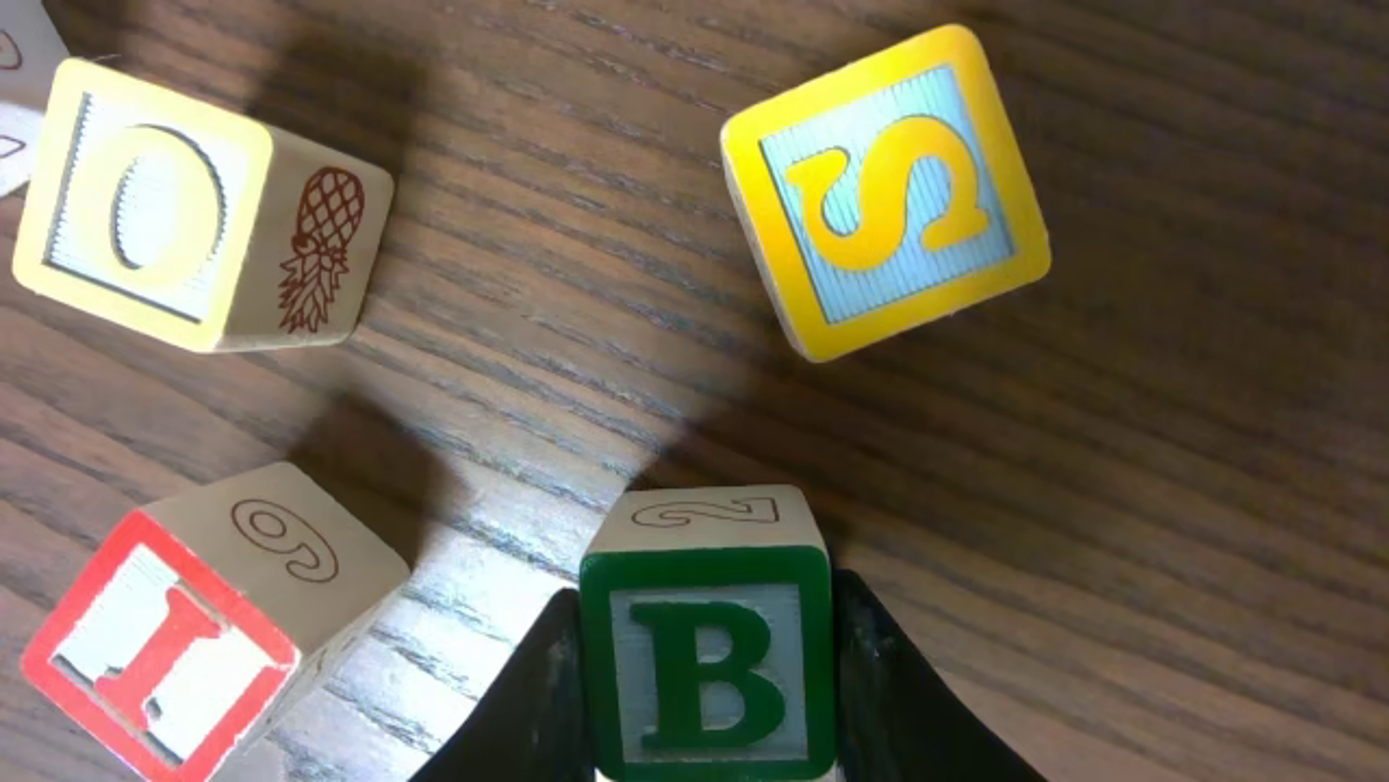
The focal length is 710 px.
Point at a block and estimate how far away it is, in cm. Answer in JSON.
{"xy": [880, 185], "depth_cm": 7.8}
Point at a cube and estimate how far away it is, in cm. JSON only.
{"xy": [706, 561], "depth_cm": 8.3}
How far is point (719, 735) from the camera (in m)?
0.085
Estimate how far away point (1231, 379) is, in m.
0.105
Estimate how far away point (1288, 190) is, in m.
0.102
